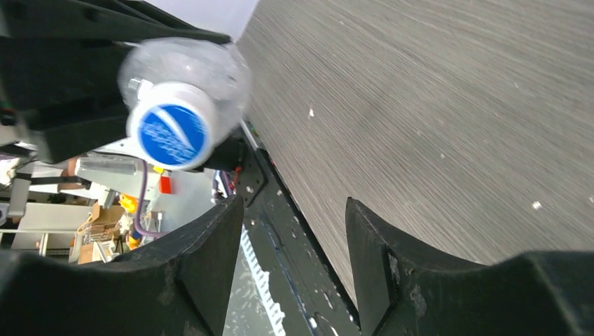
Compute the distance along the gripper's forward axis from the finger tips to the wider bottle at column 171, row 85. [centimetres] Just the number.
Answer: 1.6
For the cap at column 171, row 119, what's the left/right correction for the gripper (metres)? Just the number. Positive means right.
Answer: -0.042
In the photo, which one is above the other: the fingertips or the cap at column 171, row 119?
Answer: the cap at column 171, row 119
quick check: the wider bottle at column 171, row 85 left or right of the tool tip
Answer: left
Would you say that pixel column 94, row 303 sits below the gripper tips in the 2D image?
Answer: yes
